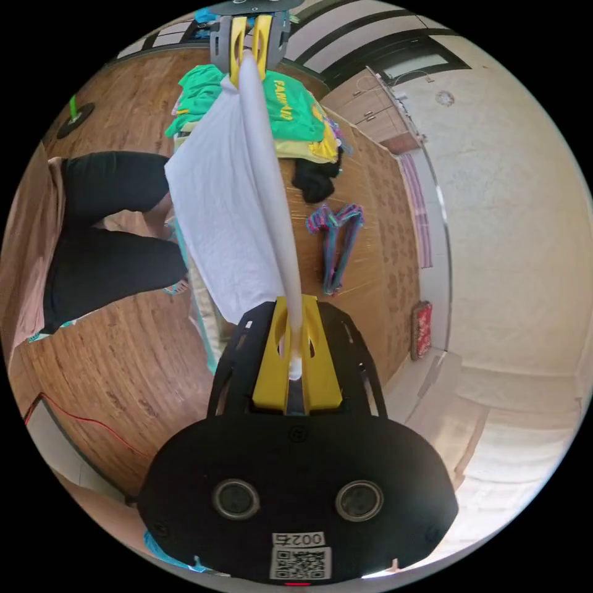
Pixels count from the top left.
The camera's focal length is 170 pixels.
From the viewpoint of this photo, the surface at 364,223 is 0.97 m away.
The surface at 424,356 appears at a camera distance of 1.72 m.
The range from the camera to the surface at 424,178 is 1.36 m.
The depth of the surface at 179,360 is 0.92 m.
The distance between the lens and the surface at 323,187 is 0.64 m.
